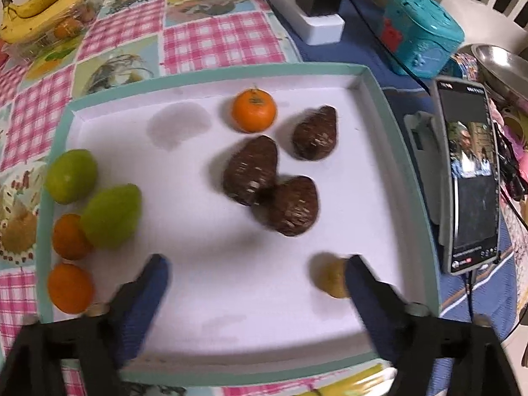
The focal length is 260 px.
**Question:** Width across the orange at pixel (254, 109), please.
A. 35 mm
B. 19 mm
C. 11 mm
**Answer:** A

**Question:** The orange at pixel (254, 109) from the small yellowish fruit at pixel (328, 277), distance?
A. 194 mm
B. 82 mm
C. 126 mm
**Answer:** C

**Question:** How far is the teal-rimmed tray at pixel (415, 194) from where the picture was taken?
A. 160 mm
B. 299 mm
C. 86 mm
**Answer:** A

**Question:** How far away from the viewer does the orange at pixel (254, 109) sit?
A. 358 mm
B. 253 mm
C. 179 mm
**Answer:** C

